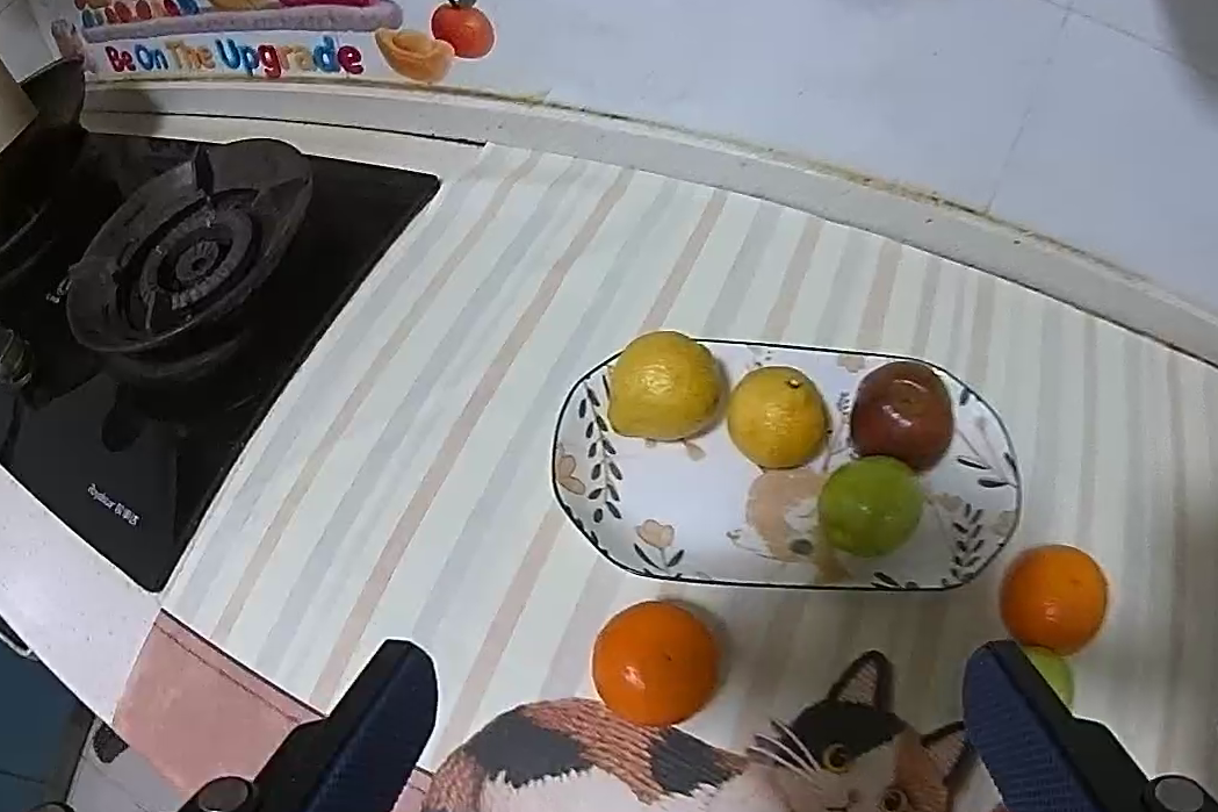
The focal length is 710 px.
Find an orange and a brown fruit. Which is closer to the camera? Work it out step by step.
Orange: pixel (655, 654), depth ≈ 32.6 cm
Brown fruit: pixel (900, 408), depth ≈ 38.8 cm
Depths: 32.6 < 38.8
Closer: orange
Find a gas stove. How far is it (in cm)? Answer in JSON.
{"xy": [113, 345], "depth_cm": 40.9}
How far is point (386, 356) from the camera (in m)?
0.46
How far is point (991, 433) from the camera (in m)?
0.43
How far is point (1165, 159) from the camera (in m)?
0.40
